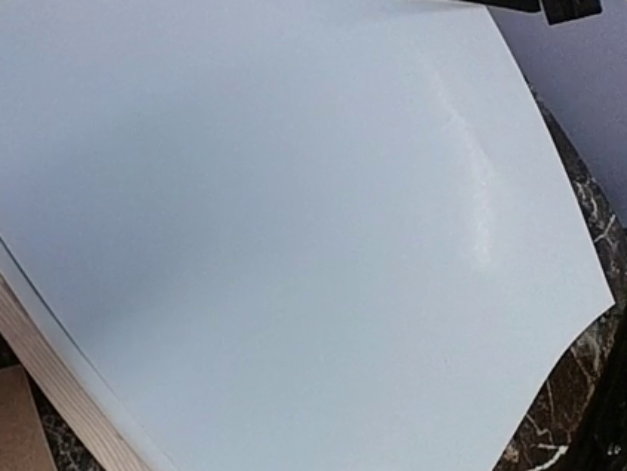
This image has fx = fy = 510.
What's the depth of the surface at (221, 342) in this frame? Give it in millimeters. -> 239mm.
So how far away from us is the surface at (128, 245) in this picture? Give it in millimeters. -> 232mm.
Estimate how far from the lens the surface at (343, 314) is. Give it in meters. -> 0.273m.
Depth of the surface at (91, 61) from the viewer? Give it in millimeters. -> 248mm.
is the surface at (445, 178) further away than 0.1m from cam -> Yes.
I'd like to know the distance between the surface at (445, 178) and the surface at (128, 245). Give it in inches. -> 7.9in.
